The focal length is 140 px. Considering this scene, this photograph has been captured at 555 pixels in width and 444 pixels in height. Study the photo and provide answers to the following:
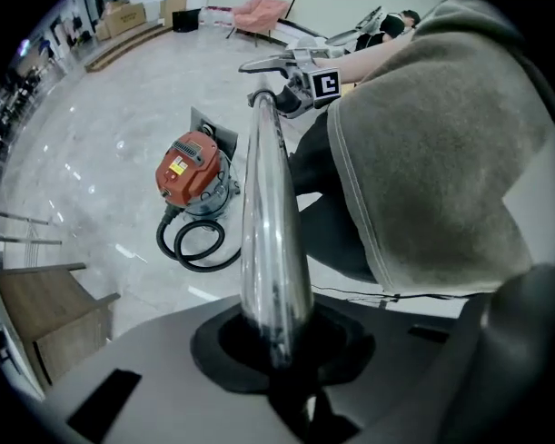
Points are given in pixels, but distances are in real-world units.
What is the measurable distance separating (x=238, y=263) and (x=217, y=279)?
164 millimetres

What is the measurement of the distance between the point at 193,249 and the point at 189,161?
547mm

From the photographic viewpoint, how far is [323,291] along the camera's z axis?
3.208 feet

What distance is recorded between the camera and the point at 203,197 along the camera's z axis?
0.504 metres

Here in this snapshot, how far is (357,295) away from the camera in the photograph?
3.543ft

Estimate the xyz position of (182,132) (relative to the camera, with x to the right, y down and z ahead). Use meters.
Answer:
(-0.718, -0.687, 0.809)

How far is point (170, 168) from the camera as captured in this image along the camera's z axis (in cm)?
40.4

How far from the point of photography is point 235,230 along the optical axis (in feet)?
2.793

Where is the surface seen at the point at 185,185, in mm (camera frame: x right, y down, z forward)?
(-323, -130, 425)

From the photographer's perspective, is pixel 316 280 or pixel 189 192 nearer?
pixel 189 192

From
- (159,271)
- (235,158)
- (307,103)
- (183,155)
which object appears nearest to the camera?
(307,103)

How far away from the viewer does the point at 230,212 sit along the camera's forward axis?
85.5cm

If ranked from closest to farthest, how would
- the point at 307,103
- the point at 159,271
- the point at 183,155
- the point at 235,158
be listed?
the point at 307,103, the point at 183,155, the point at 159,271, the point at 235,158

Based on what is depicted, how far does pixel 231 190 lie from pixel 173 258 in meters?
0.488

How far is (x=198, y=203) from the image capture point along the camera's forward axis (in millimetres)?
506

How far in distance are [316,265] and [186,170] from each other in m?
0.985

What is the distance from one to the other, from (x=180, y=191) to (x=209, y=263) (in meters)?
0.515

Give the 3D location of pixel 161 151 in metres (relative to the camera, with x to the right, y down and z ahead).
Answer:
(-0.833, -0.516, 0.749)

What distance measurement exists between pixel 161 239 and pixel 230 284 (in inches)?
19.08

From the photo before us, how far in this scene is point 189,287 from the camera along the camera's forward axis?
713 millimetres

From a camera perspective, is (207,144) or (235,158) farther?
(235,158)

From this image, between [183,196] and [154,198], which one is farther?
[154,198]

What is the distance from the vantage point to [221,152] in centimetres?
53.6
